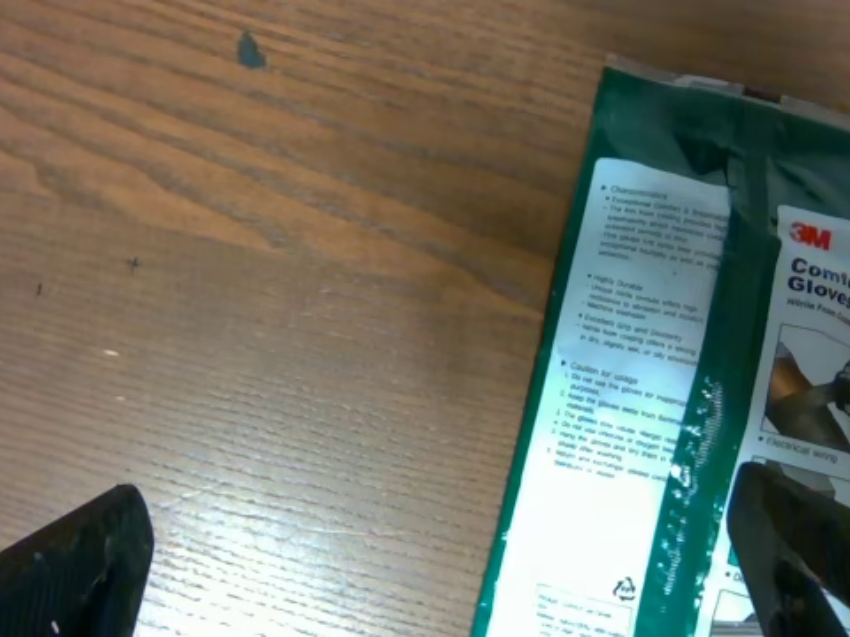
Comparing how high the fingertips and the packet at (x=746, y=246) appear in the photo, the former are lower.
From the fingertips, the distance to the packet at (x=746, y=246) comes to 7 in.
